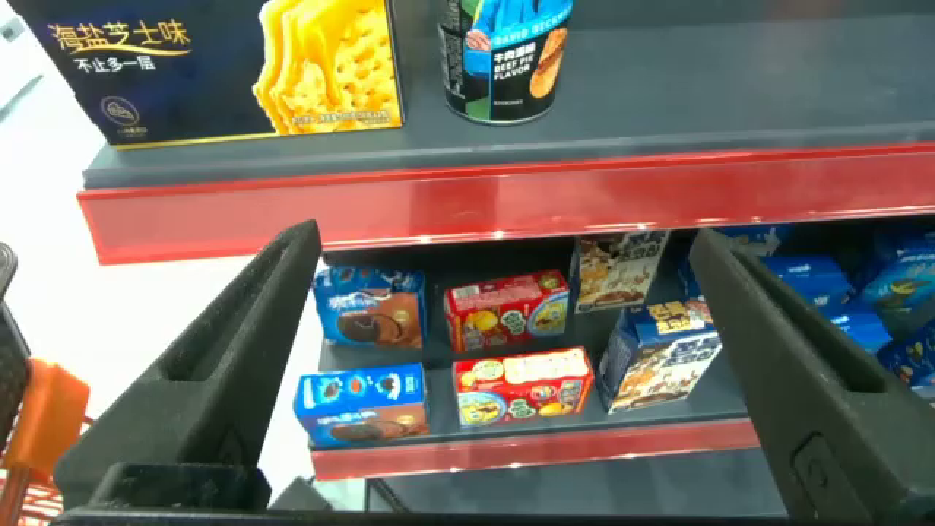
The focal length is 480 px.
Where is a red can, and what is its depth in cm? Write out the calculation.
Location: (504, 311)
Endpoints: (448, 321), (567, 299)
Apparent size = sqrt((567 - 448)**2 + (321 - 299)**2) = 121 px
Real size ~ 15.4 cm
Distance from the camera = focal length * real size / apparent size = 480 * 15.4 / 121 = 61.1 cm
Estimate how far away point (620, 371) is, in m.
0.512
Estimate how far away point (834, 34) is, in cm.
33.5
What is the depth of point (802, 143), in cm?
24.7
